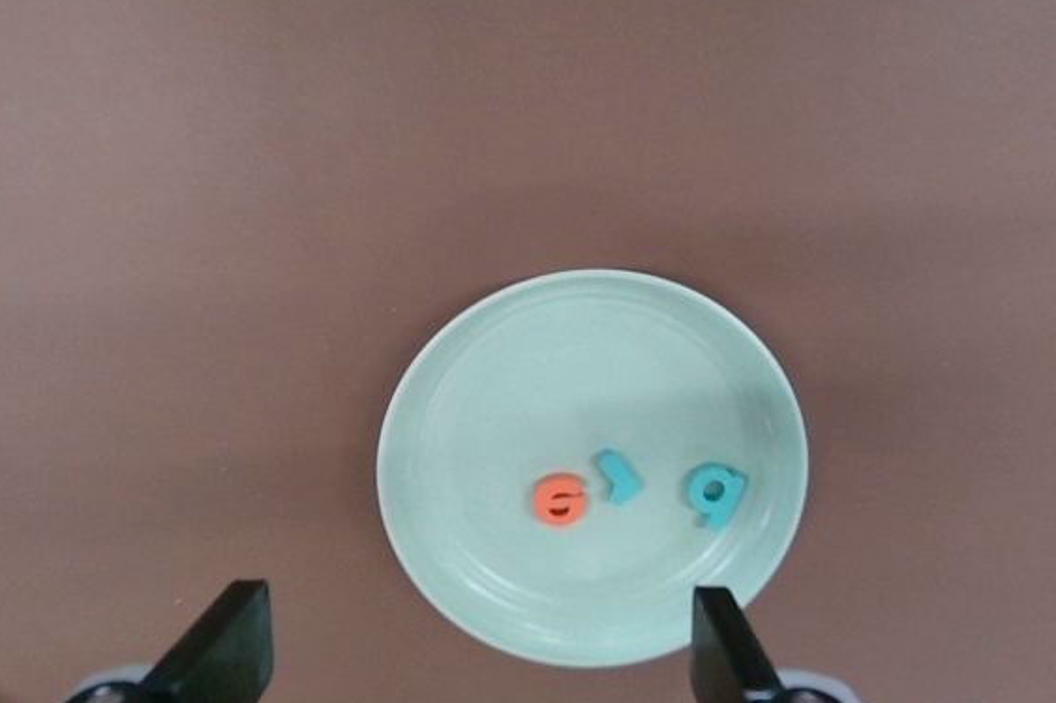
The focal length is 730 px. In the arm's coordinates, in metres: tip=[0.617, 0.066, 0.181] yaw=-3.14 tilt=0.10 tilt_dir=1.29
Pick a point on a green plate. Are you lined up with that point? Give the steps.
Green plate: pixel (494, 402)
Where the gripper would land: (519, 380)
Gap right in the image ~ -0.013 m
Gap up in the image ~ -0.011 m
Image right, in the arm's axes = (cos(yaw), sin(yaw)) = (cos(-3.14), sin(-3.14)) = (-1.000, -0.002)
Image up, in the arm's axes = (-sin(yaw), cos(yaw)) = (0.002, -1.000)
Move = gap right * image right + gap up * image up = -0.013 * (-1.000, -0.002) + (-0.011) * (0.002, -1.000) = (0.013, 0.011) m
New position = tip + move = (0.617, 0.066) + (0.013, 0.011) = (0.630, 0.077) m
Distance to move = sqrt(0.013**2 + 0.011**2) = 0.017 m
Lined up (within 0.02 m)? 0.017 < 0.02, so yes
